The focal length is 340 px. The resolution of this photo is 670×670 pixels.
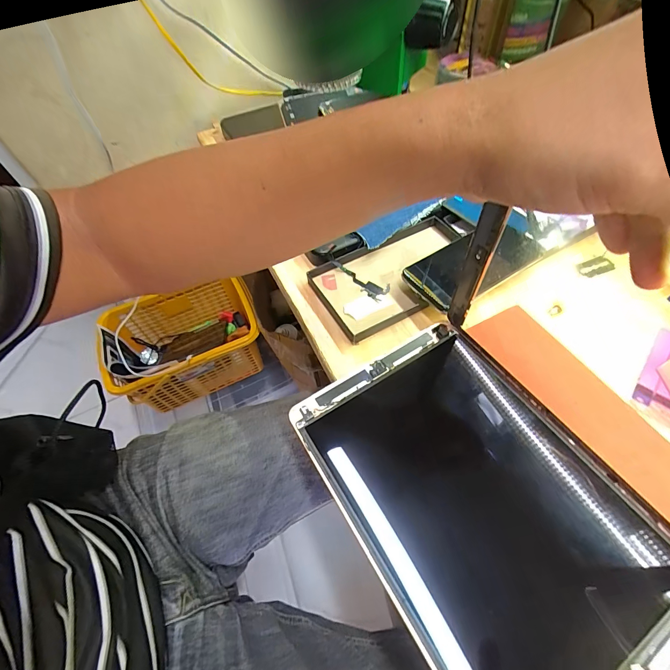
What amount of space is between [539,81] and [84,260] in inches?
9.91

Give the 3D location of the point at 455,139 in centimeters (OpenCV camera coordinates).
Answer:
(4.3, -7.0, 12.2)

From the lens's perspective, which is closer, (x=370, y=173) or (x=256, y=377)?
(x=370, y=173)

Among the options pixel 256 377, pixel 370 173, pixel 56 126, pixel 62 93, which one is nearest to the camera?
pixel 370 173

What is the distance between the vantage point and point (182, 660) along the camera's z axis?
298 mm

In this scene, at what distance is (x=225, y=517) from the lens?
1.225ft

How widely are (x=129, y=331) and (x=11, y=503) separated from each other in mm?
685

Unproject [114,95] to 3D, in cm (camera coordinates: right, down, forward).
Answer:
(-36.4, -39.5, 55.9)

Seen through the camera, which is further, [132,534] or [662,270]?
[132,534]

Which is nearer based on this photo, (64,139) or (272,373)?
(64,139)

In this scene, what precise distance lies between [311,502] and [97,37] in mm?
714

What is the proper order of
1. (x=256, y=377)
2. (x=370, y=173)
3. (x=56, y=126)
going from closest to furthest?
1. (x=370, y=173)
2. (x=56, y=126)
3. (x=256, y=377)

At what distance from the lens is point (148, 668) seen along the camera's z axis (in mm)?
268

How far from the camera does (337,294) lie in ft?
1.16

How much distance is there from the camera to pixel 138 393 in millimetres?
743

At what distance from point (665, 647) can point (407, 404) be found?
257mm

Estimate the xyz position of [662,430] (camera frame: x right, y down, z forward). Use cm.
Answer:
(25.2, 7.4, 26.1)

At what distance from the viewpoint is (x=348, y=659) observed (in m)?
0.35

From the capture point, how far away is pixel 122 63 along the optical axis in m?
0.51

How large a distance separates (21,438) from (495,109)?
415mm

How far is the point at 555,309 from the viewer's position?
0.33 m

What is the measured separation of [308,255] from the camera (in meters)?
0.36

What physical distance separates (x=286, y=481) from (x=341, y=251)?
26.1 cm
